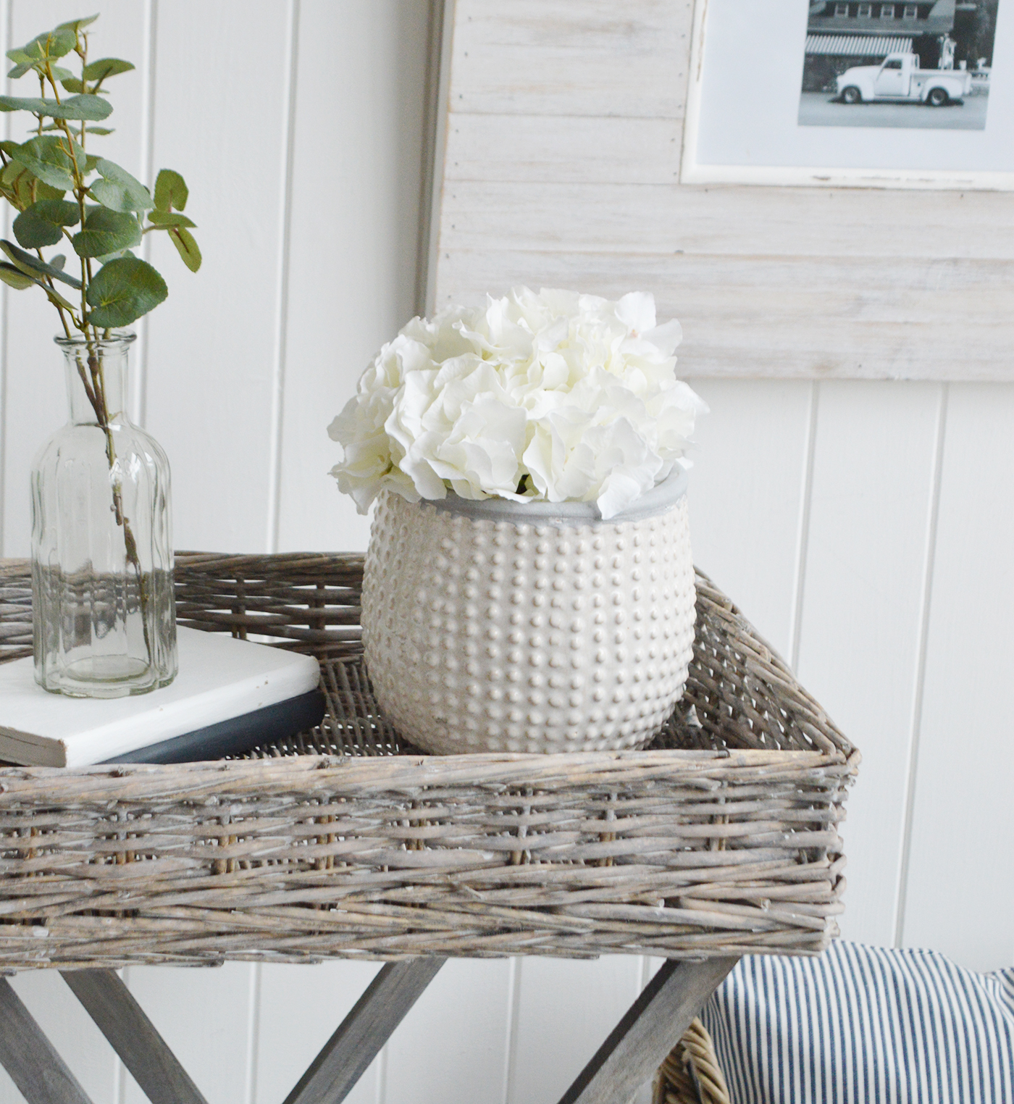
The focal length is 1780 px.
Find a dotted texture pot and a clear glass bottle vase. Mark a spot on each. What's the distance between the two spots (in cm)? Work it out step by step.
Dotted texture pot: pixel (527, 621), depth ~ 80.5 cm
Clear glass bottle vase: pixel (101, 539), depth ~ 86.1 cm
Gap across the image ~ 20.9 cm
Depth gap = 86.1 - 80.5 = 5.6 cm
Distance = sqrt(gap across the image**2 + depth gap**2) = sqrt(20.9**2 + 5.6**2) = 21.6 cm
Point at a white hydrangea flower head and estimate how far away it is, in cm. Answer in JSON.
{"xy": [520, 403], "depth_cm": 80.2}
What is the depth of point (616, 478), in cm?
80.1
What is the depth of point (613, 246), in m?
1.119
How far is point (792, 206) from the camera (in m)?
1.133
